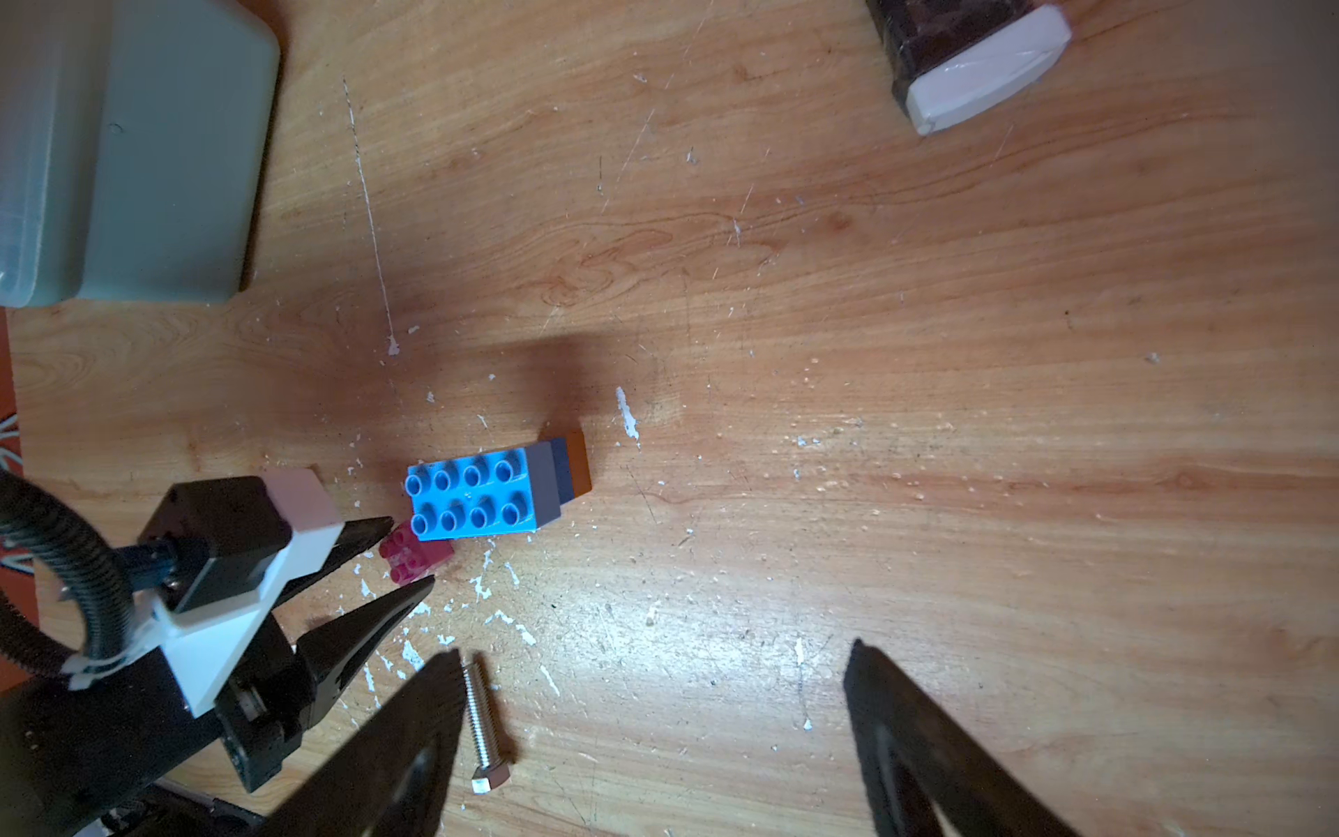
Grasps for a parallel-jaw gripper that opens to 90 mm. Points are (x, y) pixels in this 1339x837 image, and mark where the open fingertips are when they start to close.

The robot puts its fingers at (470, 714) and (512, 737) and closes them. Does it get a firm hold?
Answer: No

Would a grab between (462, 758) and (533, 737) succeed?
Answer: Yes

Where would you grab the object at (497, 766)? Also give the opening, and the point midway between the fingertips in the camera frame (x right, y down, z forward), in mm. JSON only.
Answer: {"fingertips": [[462, 760], [530, 732]], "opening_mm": 61, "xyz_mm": [-99, 196, 290]}

